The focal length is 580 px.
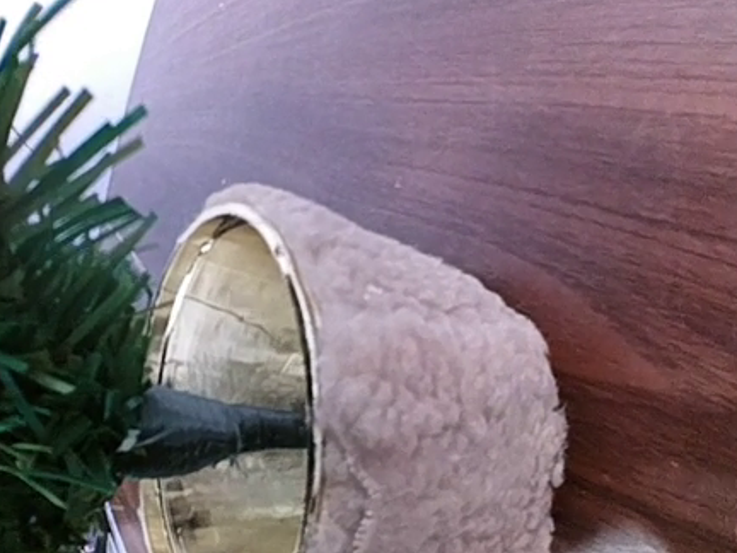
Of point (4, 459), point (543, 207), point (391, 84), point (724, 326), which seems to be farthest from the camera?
point (391, 84)

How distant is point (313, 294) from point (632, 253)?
0.228ft

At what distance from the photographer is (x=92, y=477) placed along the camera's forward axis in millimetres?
88

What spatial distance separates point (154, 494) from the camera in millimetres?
153

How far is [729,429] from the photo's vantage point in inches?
3.64

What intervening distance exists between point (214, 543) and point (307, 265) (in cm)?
9.2

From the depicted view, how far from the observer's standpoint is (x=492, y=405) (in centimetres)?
10.3

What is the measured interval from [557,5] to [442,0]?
0.164 ft

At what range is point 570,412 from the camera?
123 millimetres

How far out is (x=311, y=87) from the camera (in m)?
0.241

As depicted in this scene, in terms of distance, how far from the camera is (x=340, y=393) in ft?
0.281

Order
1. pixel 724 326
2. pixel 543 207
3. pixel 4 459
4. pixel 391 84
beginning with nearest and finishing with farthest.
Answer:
1. pixel 4 459
2. pixel 724 326
3. pixel 543 207
4. pixel 391 84

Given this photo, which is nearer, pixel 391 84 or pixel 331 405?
pixel 331 405

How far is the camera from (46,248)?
85 millimetres

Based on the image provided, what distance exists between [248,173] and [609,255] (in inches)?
7.97

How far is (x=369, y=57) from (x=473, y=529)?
16.9cm

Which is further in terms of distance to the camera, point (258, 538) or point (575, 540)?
point (258, 538)

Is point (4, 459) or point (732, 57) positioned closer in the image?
point (4, 459)

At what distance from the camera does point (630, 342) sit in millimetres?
113

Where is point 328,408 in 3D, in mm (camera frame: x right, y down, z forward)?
(-6, 20, 84)

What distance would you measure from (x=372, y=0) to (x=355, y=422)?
181mm

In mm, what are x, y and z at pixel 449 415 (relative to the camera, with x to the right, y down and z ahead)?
(14, 23, 96)

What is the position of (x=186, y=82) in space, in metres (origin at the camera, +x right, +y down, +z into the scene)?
(-0.134, -0.146, 0.402)
